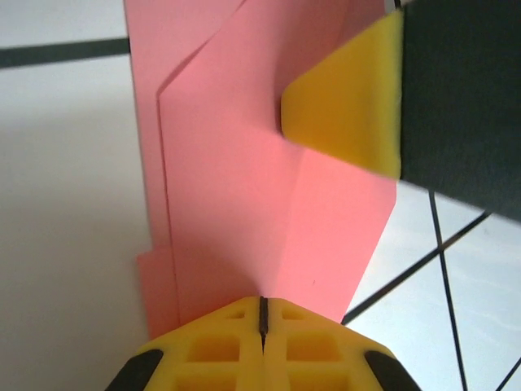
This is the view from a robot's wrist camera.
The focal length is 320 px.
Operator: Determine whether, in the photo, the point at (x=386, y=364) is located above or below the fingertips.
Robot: below
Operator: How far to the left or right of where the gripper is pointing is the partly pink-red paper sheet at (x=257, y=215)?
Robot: 2 millimeters to the left
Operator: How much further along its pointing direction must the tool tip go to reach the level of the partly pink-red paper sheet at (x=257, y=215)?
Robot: 15 millimeters
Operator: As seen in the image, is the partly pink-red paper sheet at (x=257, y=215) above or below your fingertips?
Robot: above
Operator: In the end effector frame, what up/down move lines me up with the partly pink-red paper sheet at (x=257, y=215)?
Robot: 25 millimeters up
